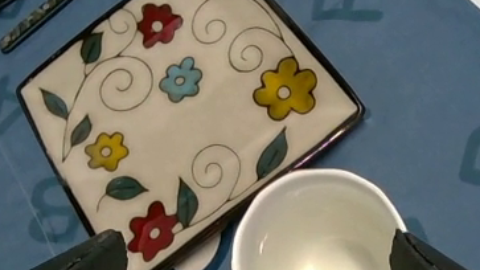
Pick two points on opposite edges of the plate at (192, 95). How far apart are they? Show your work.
Actual span ~ 21.4 cm
Edge pixels: (69, 193), (292, 22)
Apparent span = sqrt((292 - 69)**2 + (193 - 22)**2) = 281 px
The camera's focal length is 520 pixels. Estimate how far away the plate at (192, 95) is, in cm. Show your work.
Depth = focal length * actual span / apparent span = 520 * 21.4 / 281 = 39.6 cm
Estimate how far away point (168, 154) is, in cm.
39.1
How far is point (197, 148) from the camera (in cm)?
38.7
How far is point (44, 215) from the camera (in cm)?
40.7
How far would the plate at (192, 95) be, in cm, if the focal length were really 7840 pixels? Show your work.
Depth = focal length * actual span / apparent span = 7840 * 21.4 / 281 = 597.1 cm
